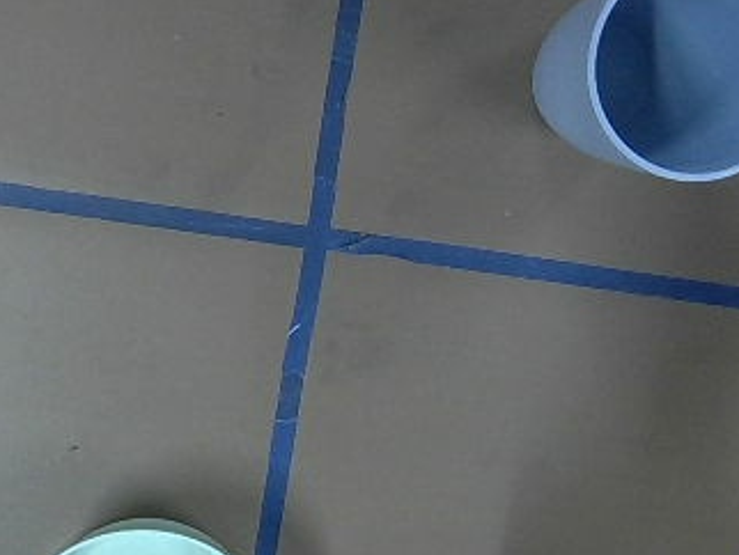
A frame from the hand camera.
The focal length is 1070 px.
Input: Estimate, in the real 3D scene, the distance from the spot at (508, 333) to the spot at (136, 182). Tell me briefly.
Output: ~7.0 inches
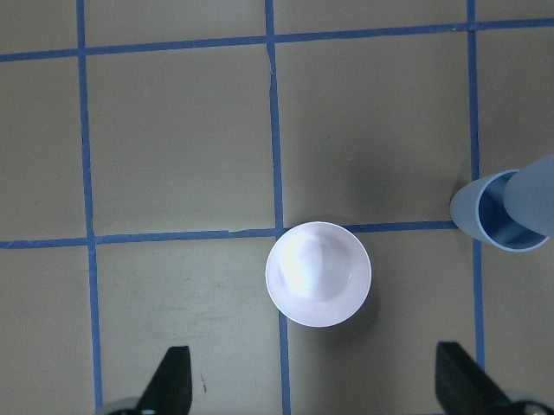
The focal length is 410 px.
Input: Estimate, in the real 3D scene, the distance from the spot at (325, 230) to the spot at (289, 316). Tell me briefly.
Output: ~4.1 inches
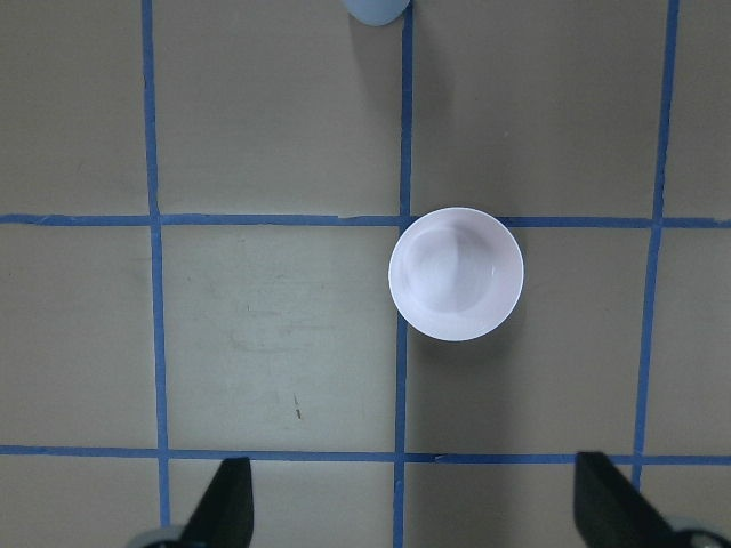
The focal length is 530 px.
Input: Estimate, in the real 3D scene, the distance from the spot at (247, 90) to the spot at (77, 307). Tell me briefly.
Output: ~10.3 inches
